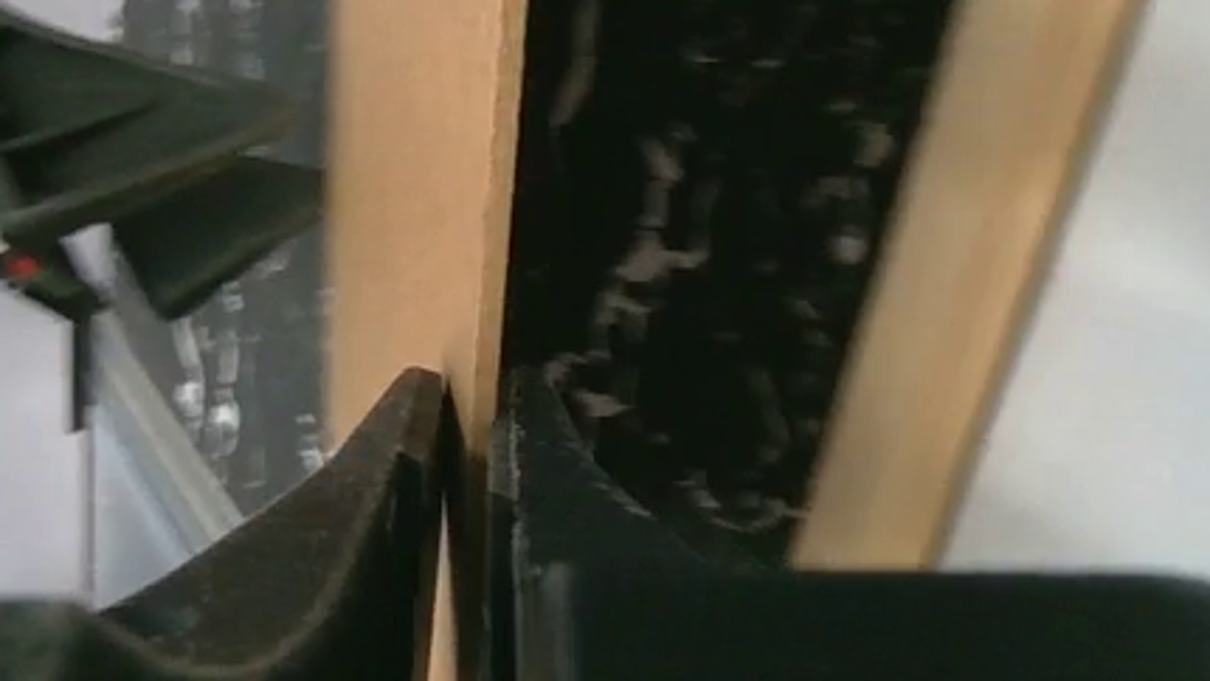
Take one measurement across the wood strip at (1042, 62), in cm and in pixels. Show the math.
Physical size: about 2.7 cm
Opposite edges: (951, 30), (1110, 86)
Size in pixels = sqrt((1110 - 951)^2 + (86 - 30)^2) = 169 px
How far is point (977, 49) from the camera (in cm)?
20.2
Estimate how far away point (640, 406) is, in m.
0.31
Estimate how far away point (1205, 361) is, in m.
0.20
